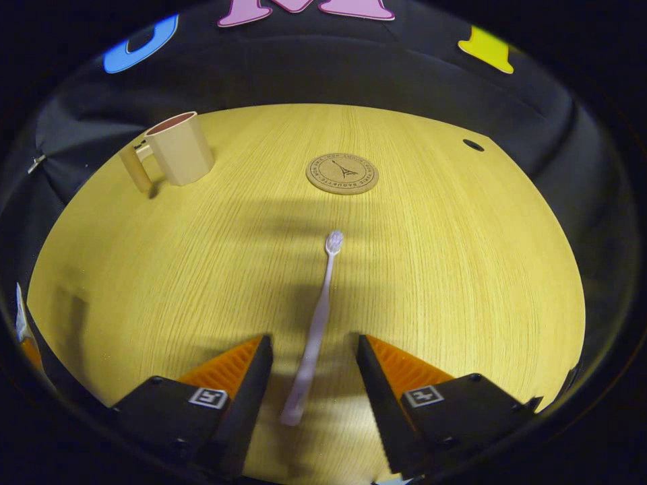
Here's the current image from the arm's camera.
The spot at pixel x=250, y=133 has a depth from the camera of 13.6 inches.
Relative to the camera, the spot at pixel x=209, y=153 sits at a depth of 10.1 inches.
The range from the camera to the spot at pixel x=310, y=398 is 4.7 inches.
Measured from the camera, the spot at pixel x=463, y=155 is 13.1 inches away.
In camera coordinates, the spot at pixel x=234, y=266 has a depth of 7.3 inches.
